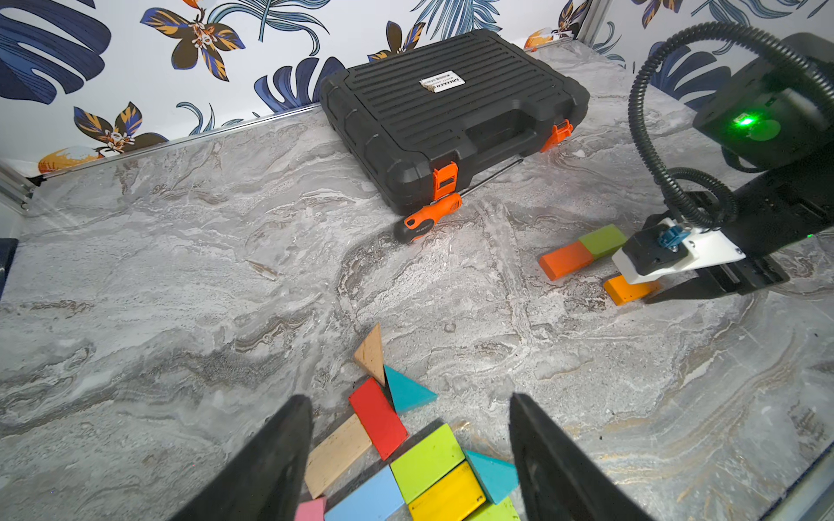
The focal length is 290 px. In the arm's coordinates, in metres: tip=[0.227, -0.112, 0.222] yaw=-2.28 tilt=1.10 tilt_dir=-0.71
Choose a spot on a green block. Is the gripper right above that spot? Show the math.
Green block: pixel (426, 461)
Spot straight below the gripper: (407, 449)
Error right in the image ≈ 0.017 m
Error up in the image ≈ -0.008 m
Image right, in the arm's axes = (cos(yaw), sin(yaw)) = (cos(-2.28), sin(-2.28)) = (-0.651, -0.759)
Image up, in the arm's axes = (-sin(yaw), cos(yaw)) = (0.759, -0.651)
Move = error right · image right + error up · image up = 0.017 · (-0.651, -0.759) + (-0.008) · (0.759, -0.651) = (-0.017, -0.008) m
New position = tip + move = (0.227, -0.112) + (-0.017, -0.008) = (0.210, -0.120) m
Distance to move = √((-0.017)² + (-0.008)²) = 0.019 m
Lined up (within 0.02 m)? 0.019 < 0.02, so yes
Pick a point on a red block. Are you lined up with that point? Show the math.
Red block: pixel (376, 418)
Spot straight below the gripper: (407, 449)
Error right in the image ≈ -0.029 m
Error up in the image ≈ 0.023 m
Image right, in the arm's axes = (cos(yaw), sin(yaw)) = (cos(-2.28), sin(-2.28)) = (-0.651, -0.759)
Image up, in the arm's axes = (-sin(yaw), cos(yaw)) = (0.759, -0.651)
Move = error right · image right + error up · image up = -0.029 · (-0.651, -0.759) + 0.023 · (0.759, -0.651) = (0.036, 0.007) m
New position = tip + move = (0.227, -0.112) + (0.036, 0.007) = (0.263, -0.105) m
Distance to move = √(0.036² + 0.007²) = 0.037 m
Lined up (within 0.02 m)? 0.037 ≥ 0.02, so no
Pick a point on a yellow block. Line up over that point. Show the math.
Yellow block: pixel (446, 496)
Spot straight below the gripper: (407, 449)
Error right in the image ≈ 0.033 m
Error up in the image ≈ -0.029 m
Image right, in the arm's axes = (cos(yaw), sin(yaw)) = (cos(-2.28), sin(-2.28)) = (-0.651, -0.759)
Image up, in the arm's axes = (-sin(yaw), cos(yaw)) = (0.759, -0.651)
Move = error right · image right + error up · image up = 0.033 · (-0.651, -0.759) + (-0.029) · (0.759, -0.651) = (-0.043, -0.006) m
New position = tip + move = (0.227, -0.112) + (-0.043, -0.006) = (0.184, -0.118) m
Distance to move = √((-0.043)² + (-0.006)²) = 0.043 m
Lined up already (within 0.02 m)? 0.043 ≥ 0.02, so no
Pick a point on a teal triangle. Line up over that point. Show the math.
Teal triangle: pixel (407, 390)
Spot straight below the gripper: (407, 449)
Error right in the image ≈ -0.001 m
Error up in the image ≈ 0.045 m
Image right, in the arm's axes = (cos(yaw), sin(yaw)) = (cos(-2.28), sin(-2.28)) = (-0.651, -0.759)
Image up, in the arm's axes = (-sin(yaw), cos(yaw)) = (0.759, -0.651)
Move = error right · image right + error up · image up = -0.001 · (-0.651, -0.759) + 0.045 · (0.759, -0.651) = (0.035, -0.029) m
New position = tip + move = (0.227, -0.112) + (0.035, -0.029) = (0.262, -0.141) m
Distance to move = √(0.035² + (-0.029)²) = 0.045 m
Lined up already (within 0.02 m)? 0.045 ≥ 0.02, so no
